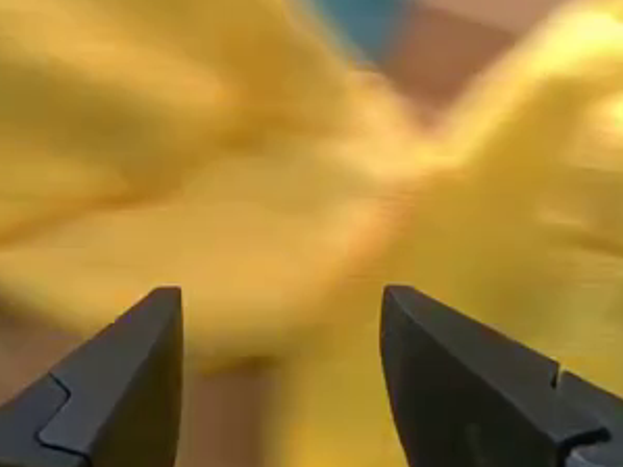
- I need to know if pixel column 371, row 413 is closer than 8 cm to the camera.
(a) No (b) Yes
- (a)
